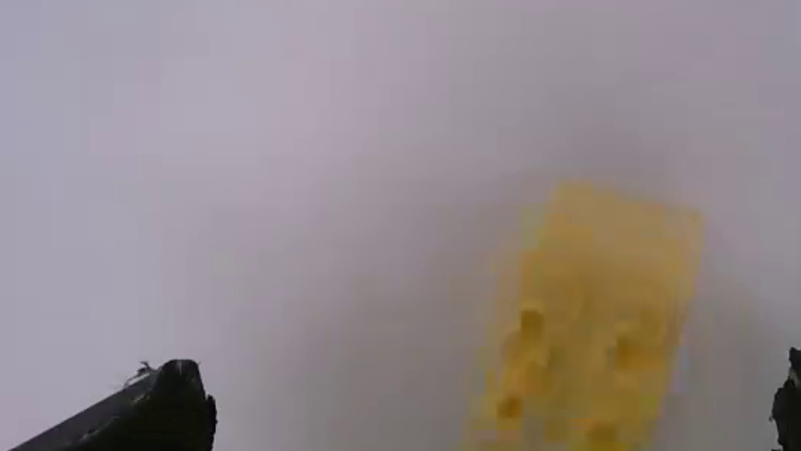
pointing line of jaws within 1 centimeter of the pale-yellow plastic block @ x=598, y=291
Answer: No
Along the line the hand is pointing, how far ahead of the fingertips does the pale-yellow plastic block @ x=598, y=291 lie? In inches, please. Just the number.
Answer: 1.4
